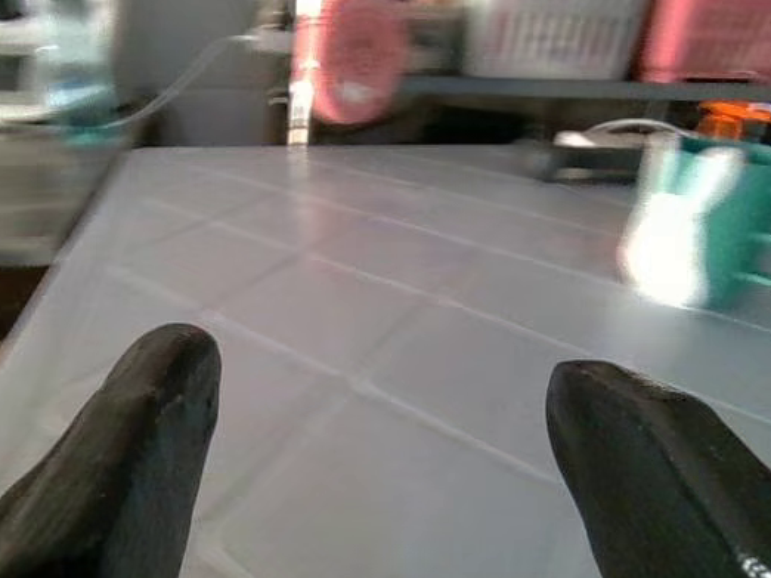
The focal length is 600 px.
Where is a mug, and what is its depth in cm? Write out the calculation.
Position in the image: (714, 198)
Edge pixels: (713, 306), (731, 142)
Size in the image = √((731 − 713)² + (306 − 142)²) = 165 px
Real size ≈ 9.7 cm
Distance from the camera = focal length × real size / size in the image = 600 × 9.7 / 165 = 35.3 cm
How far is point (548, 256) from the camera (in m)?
0.447
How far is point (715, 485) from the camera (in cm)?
6.4
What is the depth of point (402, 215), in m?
0.524
